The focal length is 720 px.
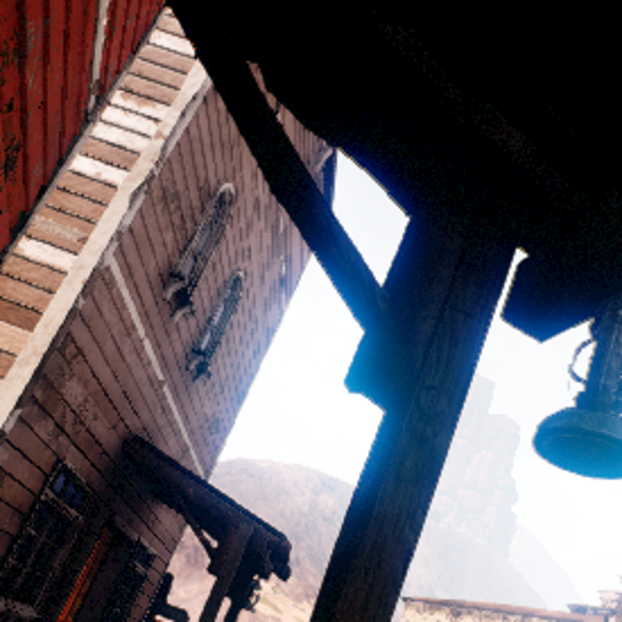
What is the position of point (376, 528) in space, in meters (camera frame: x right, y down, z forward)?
(0.16, 0.54, 1.71)

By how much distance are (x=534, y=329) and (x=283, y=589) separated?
5784cm

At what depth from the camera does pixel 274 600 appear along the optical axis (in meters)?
50.8

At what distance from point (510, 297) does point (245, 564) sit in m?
8.99

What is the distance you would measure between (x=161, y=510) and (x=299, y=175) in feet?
33.5

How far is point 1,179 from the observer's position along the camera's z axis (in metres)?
3.84

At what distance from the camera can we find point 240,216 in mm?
10371

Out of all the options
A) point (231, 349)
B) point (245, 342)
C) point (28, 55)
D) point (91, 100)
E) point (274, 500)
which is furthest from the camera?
point (274, 500)

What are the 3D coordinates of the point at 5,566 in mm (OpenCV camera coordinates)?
(-2864, 2414, 6597)

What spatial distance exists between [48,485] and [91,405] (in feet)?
3.00

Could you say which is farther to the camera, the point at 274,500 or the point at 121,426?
the point at 274,500

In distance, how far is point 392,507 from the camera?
174cm

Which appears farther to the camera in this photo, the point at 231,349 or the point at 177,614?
the point at 177,614

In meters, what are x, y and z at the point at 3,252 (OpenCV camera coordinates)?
(-1.84, -0.32, 4.51)

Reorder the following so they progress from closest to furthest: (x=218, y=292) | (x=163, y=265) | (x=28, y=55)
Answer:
(x=28, y=55)
(x=163, y=265)
(x=218, y=292)

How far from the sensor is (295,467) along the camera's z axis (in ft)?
255

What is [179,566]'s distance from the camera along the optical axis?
49.5m

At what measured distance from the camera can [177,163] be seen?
7737 millimetres

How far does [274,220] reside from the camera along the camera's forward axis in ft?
40.3

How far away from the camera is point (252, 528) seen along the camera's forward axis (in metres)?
8.26

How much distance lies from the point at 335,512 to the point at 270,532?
2694 inches

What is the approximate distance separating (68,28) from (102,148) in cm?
355

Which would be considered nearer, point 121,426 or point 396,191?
point 396,191
